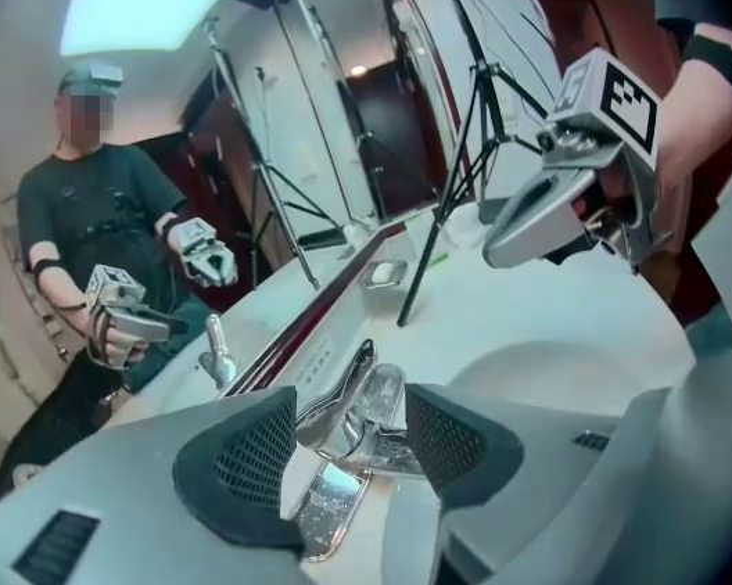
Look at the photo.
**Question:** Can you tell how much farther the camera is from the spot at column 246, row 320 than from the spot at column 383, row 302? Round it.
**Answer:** 11 cm

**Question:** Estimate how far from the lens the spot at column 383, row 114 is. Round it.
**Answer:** 62 cm

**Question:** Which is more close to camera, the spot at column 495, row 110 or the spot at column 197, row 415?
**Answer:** The spot at column 197, row 415

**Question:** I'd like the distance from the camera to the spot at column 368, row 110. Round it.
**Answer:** 61 cm

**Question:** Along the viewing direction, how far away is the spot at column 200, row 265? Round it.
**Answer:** 38 cm

